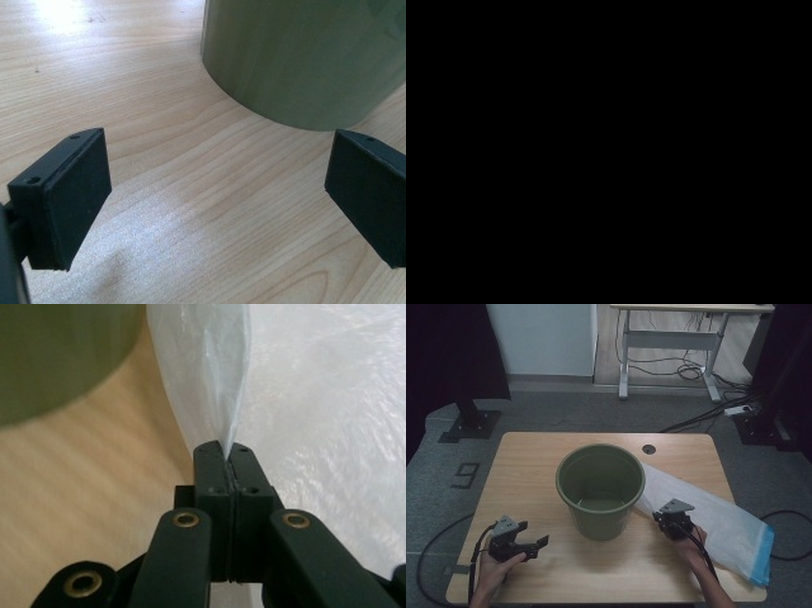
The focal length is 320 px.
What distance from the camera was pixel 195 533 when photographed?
6.7cm

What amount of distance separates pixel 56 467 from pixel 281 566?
0.316 ft

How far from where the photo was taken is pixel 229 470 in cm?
9.0

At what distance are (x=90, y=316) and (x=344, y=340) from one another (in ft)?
0.46

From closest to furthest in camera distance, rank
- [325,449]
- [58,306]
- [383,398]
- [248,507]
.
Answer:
[248,507]
[58,306]
[325,449]
[383,398]

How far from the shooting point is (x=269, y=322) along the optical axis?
0.18 metres

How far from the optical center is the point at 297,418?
0.14 meters

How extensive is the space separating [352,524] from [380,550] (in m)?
0.01

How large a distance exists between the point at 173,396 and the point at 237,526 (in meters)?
0.08

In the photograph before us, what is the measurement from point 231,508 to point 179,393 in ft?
0.23

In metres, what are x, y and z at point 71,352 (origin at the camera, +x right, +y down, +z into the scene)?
(-0.051, -0.040, 0.122)

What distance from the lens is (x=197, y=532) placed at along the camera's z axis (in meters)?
0.07

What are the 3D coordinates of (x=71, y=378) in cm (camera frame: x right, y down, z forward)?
(-5.5, -3.2, 13.2)

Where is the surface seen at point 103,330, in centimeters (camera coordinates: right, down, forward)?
(-4.1, -5.2, 12.9)

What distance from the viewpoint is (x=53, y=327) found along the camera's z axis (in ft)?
0.35

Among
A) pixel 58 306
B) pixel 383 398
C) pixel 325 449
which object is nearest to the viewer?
pixel 58 306

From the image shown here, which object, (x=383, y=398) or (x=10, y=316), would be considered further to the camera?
(x=383, y=398)

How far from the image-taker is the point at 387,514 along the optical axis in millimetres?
116

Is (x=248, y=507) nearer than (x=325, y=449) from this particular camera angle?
Yes

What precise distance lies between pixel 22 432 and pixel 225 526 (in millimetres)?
100

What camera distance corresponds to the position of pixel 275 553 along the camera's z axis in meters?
0.07

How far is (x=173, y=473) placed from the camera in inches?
5.15

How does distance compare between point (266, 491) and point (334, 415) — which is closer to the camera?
point (266, 491)
